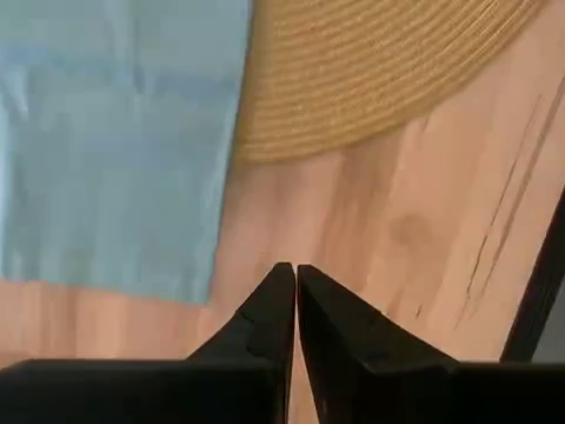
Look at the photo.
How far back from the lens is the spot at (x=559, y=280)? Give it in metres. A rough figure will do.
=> 0.23 metres.
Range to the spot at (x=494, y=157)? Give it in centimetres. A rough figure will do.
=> 21 centimetres.
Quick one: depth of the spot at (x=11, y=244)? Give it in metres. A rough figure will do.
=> 0.19 metres.
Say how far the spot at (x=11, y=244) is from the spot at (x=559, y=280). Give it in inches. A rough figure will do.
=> 12 inches.
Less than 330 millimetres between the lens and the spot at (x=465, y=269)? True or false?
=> True.
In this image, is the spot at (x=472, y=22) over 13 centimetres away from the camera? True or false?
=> True.
